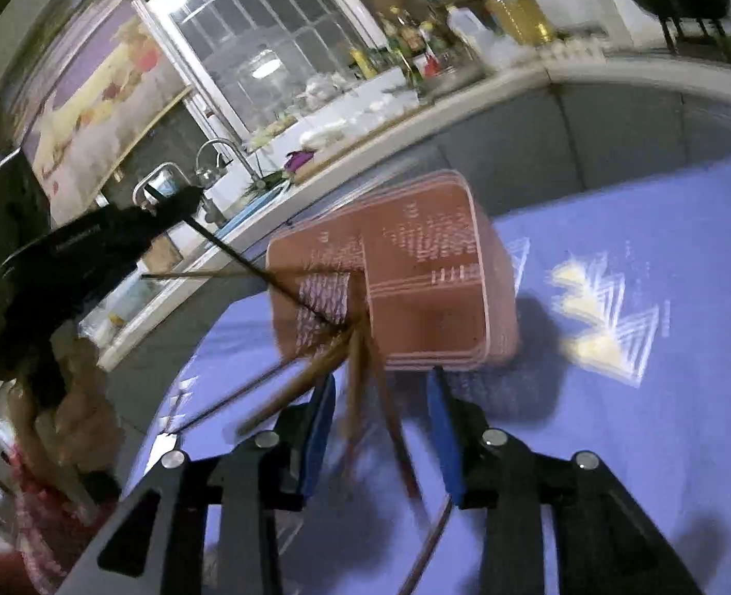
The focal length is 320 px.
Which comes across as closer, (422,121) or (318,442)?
(318,442)

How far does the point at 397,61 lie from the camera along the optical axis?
945 millimetres

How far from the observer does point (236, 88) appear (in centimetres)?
105.5

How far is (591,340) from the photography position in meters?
0.187

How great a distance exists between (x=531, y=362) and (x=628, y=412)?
0.277ft

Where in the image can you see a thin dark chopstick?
(253,269)

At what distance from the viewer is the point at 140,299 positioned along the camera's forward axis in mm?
1096

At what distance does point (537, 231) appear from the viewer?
0.315m

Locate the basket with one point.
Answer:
[430, 277]

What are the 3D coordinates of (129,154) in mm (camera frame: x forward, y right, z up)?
(985, -1022, 613)

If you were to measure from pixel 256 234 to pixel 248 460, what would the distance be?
2.233ft

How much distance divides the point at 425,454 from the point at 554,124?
830 millimetres

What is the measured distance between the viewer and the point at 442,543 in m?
0.149

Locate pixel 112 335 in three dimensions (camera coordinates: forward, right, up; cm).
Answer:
(98.3, -103.2, -14.8)

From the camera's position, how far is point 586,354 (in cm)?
18.4

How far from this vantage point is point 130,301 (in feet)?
3.485

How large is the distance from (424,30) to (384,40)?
20.7cm

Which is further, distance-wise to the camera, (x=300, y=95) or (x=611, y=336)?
(x=300, y=95)

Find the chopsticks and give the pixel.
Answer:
(316,377)
